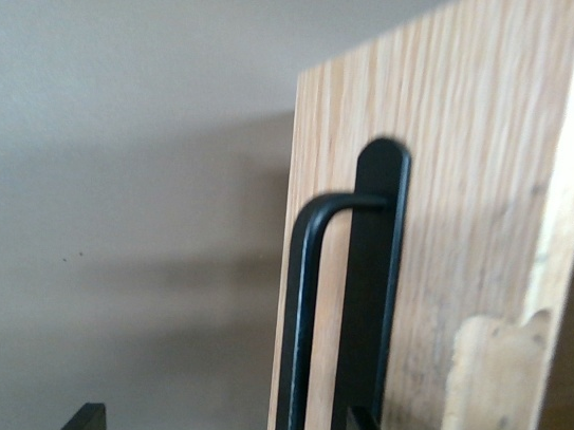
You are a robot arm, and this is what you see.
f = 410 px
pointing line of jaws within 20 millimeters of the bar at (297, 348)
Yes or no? No
